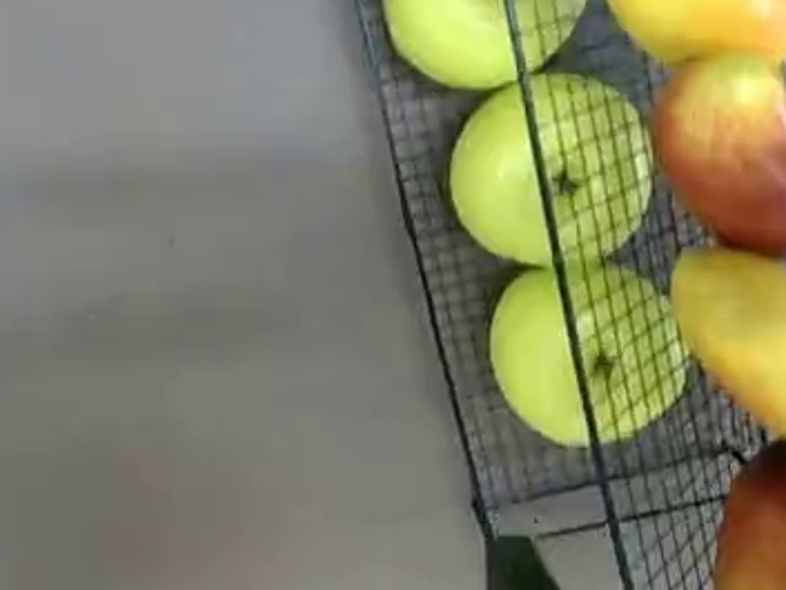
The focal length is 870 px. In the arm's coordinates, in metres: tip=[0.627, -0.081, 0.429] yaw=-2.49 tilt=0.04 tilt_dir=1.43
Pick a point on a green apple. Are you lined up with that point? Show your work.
Green apple: at (446, 14)
Spot straight below the gripper: (297, 233)
Error right in the image: about 0.081 m
Error up in the image: about 0.128 m
Image right, in the arm's axes = (cos(yaw), sin(yaw)) = (cos(-2.49), sin(-2.49)) = (-0.795, -0.606)
Image up, in the arm's axes = (-sin(yaw), cos(yaw)) = (0.606, -0.795)
Move = error right * image right + error up * image up = 0.081 * (-0.795, -0.606) + 0.128 * (0.606, -0.795) = (0.013, -0.151) m
New position = tip + move = (0.627, -0.081) + (0.013, -0.151) = (0.640, -0.232) m
Distance to move = sqrt(0.013^2 + (-0.151)^2) = 0.152 m
Lined up (within 0.02 m)? 0.152 >= 0.02, so no
